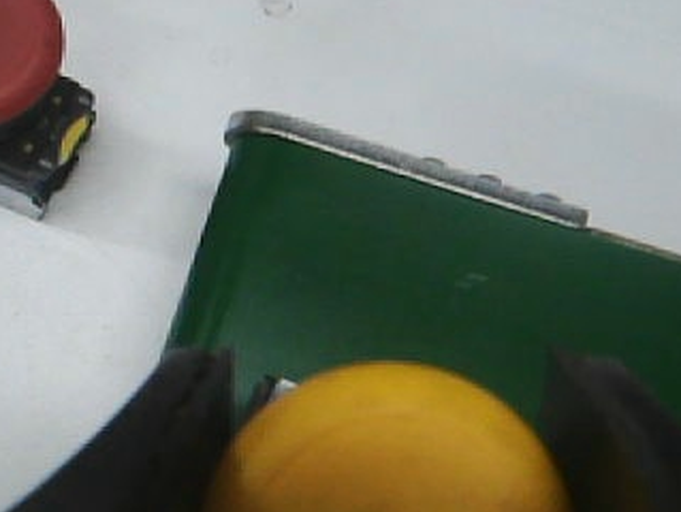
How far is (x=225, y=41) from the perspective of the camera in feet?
0.981

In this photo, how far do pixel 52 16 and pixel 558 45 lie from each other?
16.2 centimetres

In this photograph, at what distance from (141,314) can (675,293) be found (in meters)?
0.134

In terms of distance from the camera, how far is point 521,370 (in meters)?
0.216

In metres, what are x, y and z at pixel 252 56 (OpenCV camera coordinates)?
(-0.025, -0.057, 0.299)

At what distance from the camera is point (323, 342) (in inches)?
8.34

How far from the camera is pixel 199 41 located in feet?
0.977

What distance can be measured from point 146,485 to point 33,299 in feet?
0.630

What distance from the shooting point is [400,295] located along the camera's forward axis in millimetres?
216

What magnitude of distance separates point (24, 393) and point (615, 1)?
20.9cm

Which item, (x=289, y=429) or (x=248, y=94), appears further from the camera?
(x=248, y=94)

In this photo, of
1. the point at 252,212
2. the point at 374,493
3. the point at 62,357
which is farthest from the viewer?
the point at 62,357

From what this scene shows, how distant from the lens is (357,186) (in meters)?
0.220

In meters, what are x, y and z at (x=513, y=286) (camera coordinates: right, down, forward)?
(0.037, 0.007, 0.221)

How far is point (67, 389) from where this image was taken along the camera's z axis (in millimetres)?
269

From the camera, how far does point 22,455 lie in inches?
10.40

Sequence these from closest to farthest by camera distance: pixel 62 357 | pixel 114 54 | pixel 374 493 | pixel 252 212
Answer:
1. pixel 374 493
2. pixel 252 212
3. pixel 62 357
4. pixel 114 54

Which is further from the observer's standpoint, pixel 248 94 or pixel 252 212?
pixel 248 94

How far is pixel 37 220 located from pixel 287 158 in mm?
90

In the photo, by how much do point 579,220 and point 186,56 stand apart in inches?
5.04

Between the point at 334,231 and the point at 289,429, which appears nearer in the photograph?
the point at 289,429

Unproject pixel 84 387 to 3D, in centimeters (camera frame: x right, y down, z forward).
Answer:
(-6.4, 3.3, 27.0)

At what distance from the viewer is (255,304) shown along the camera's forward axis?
8.33 inches
